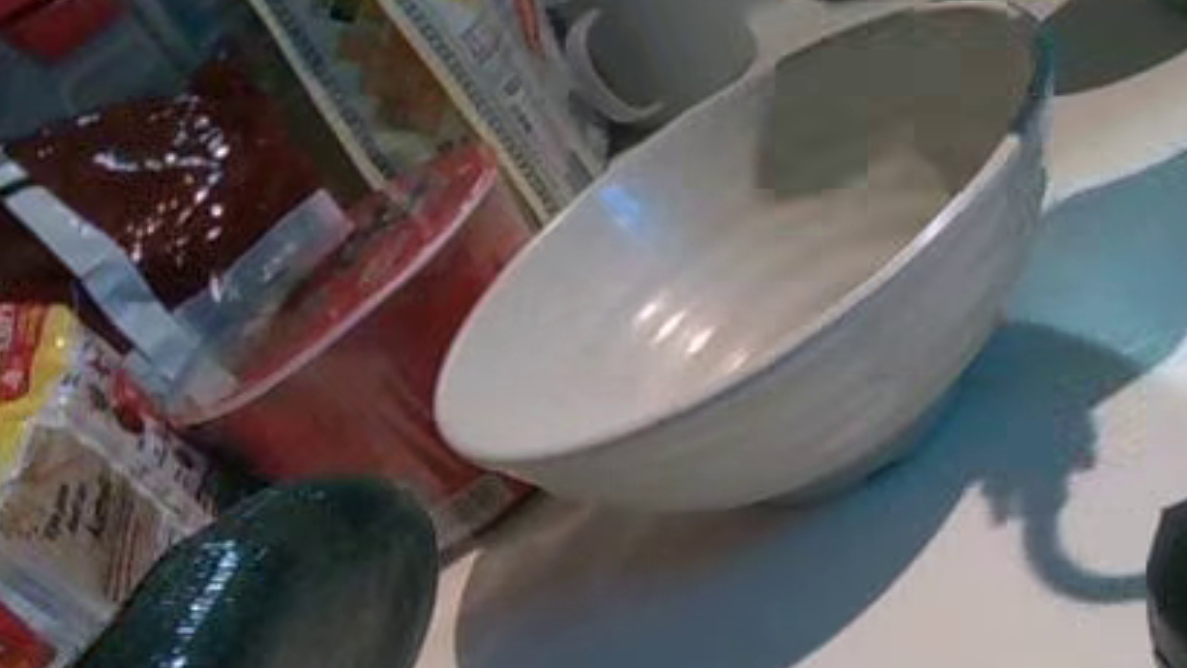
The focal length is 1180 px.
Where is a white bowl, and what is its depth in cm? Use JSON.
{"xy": [744, 320], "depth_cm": 33.8}
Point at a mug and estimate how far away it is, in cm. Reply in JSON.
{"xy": [654, 21], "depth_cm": 56.4}
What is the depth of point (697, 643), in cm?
27.4
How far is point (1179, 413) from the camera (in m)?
0.24
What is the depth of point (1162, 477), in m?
0.23
